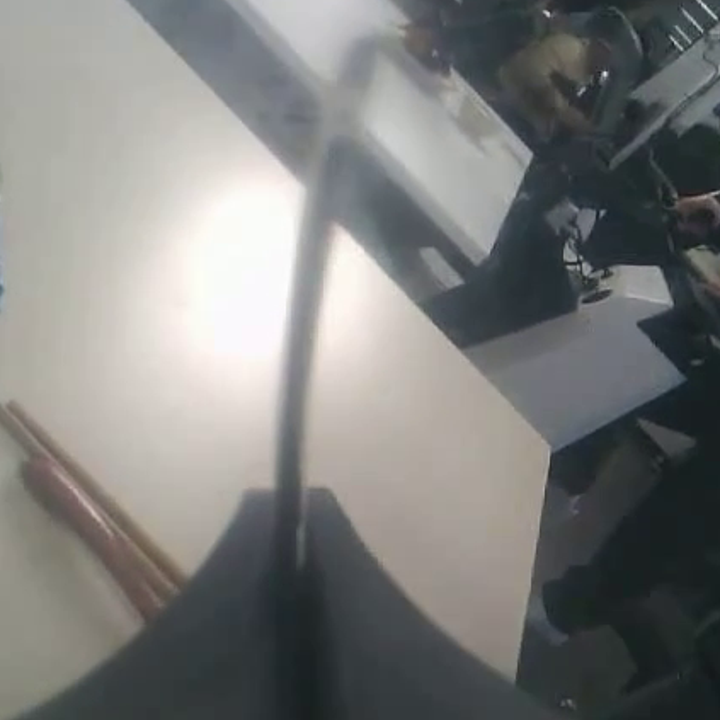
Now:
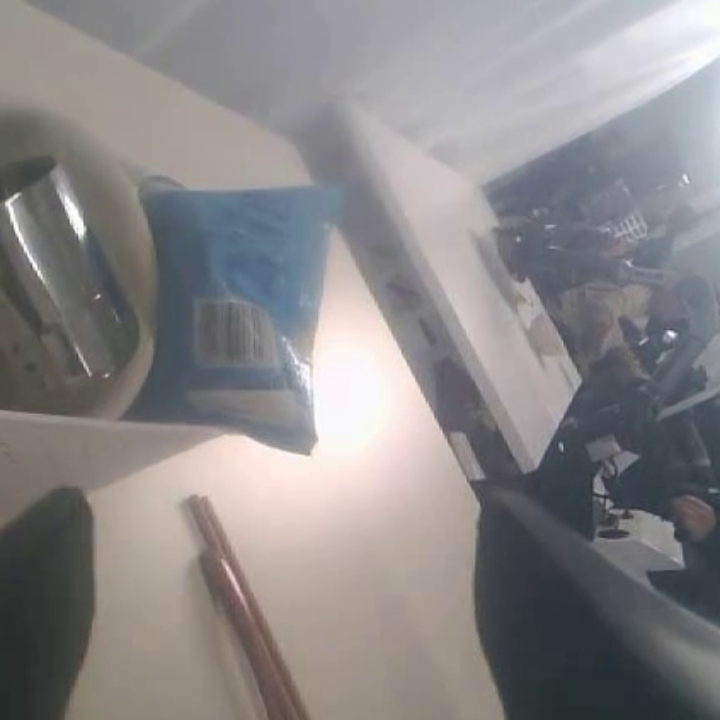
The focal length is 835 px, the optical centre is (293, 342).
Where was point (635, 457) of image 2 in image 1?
[598, 212]
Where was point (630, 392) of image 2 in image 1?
[572, 145]
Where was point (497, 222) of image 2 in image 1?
[405, 15]
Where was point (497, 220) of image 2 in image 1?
[404, 13]
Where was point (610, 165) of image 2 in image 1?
out of view
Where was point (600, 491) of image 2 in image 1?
[571, 258]
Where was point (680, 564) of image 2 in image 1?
[667, 303]
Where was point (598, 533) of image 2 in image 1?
[581, 301]
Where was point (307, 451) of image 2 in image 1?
out of view
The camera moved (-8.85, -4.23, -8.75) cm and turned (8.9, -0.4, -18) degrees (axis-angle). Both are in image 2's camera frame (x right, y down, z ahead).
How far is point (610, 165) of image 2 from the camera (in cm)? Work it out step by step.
Match in image 1: out of view, so can't triangulate
Depth by eye: about 284.0 cm
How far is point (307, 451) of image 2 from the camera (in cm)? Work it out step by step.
Match in image 1: out of view, so can't triangulate
Depth by eye: about 33.4 cm
